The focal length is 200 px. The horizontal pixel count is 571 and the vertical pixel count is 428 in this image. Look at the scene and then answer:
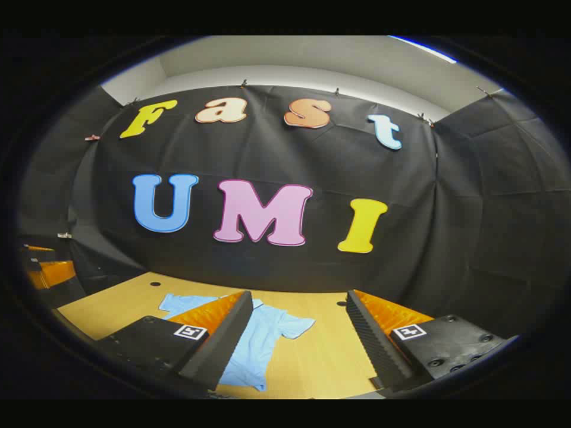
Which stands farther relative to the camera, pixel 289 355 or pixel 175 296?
pixel 175 296

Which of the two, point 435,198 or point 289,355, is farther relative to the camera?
point 435,198

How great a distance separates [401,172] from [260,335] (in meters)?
1.01

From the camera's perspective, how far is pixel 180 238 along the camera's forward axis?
0.76 metres

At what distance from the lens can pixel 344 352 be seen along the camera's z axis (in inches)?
16.19

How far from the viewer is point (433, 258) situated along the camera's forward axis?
2.426 feet

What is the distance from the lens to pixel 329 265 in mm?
817

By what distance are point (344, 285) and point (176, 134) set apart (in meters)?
1.17

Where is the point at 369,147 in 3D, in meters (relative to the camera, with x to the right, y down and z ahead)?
(0.394, -0.362, 0.790)

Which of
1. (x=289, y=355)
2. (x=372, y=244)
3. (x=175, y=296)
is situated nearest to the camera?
(x=289, y=355)

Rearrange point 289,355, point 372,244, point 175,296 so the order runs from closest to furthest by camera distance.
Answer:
1. point 289,355
2. point 175,296
3. point 372,244

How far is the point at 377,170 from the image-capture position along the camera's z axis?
796 mm

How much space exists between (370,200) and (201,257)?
0.82 m

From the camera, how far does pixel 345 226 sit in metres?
0.81

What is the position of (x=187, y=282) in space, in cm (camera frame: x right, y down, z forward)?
(-49.8, 38.4, 80.8)

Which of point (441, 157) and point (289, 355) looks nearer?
point (289, 355)

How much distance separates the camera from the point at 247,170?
777 millimetres

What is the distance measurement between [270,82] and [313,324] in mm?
1453

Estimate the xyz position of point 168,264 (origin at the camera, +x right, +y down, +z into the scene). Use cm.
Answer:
(-58.0, 27.5, 77.3)

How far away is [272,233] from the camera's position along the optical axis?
0.79m

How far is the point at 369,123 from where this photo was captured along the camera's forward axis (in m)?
0.79

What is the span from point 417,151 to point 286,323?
3.755 ft

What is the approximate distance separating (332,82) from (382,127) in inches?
22.36
